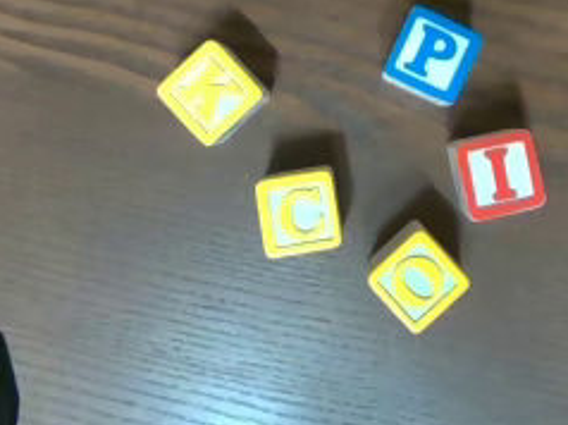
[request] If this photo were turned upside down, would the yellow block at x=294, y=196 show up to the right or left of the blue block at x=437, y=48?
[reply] right
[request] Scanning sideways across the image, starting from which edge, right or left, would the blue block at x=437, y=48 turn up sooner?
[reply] right
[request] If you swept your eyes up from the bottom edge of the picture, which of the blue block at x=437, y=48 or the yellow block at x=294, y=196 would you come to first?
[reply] the yellow block
